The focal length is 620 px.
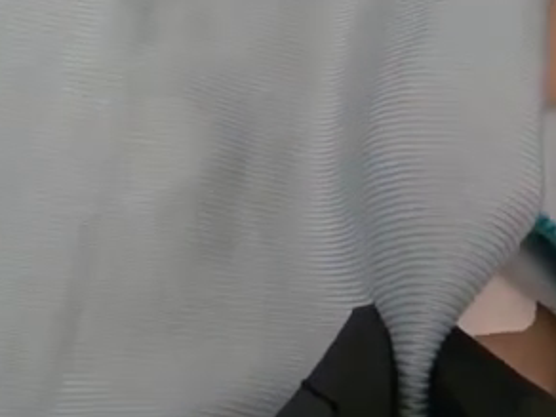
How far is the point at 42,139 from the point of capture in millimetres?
136

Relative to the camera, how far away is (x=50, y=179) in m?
0.134

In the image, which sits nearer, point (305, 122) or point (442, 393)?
point (442, 393)

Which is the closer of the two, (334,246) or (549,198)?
(334,246)

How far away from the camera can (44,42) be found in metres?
0.142

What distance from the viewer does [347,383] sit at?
0.243 ft

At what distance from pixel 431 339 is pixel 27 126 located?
0.097 m

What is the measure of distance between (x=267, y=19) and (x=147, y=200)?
0.051 m

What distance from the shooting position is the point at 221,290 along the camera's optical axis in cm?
12.9

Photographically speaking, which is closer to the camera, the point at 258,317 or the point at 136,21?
the point at 258,317

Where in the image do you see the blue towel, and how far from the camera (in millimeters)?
(417, 341), 88 millimeters

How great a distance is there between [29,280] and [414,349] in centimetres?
8.0

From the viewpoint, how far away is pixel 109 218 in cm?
13.3

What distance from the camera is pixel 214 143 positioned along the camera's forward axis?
13.9 cm

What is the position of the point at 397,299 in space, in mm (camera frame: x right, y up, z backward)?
(20, -16, -103)

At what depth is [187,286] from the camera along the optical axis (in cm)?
13.0

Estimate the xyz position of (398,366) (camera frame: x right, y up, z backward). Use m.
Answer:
(0.017, -0.023, -0.086)

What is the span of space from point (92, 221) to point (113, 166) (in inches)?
0.51
